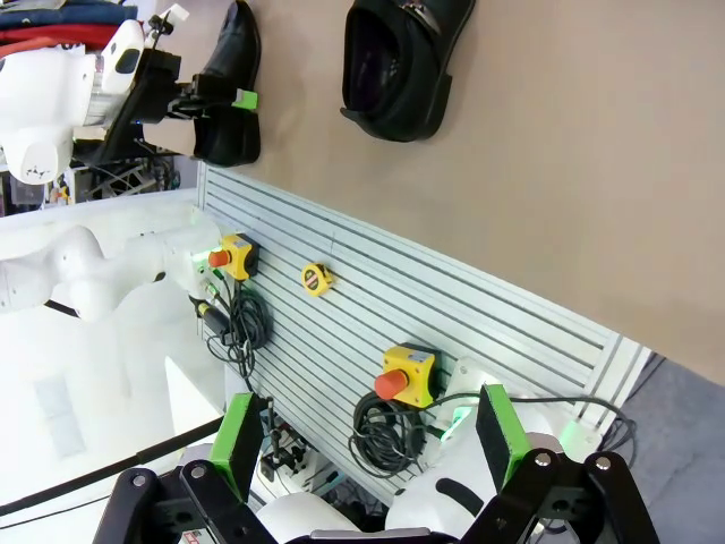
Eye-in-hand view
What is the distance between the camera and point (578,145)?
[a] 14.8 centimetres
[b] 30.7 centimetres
[b] 30.7 centimetres
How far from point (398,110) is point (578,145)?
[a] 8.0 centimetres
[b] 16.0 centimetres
[b] 16.0 centimetres
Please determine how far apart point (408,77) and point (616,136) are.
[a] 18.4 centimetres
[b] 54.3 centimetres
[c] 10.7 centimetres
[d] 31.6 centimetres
[a] 18.4 centimetres
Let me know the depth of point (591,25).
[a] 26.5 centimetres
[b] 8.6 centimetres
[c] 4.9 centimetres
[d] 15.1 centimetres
[a] 26.5 centimetres
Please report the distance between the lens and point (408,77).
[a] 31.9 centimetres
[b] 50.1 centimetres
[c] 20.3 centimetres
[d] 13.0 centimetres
[a] 31.9 centimetres
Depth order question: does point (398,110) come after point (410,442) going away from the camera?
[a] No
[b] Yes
[a] No
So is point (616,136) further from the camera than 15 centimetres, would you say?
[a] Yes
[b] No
[a] Yes
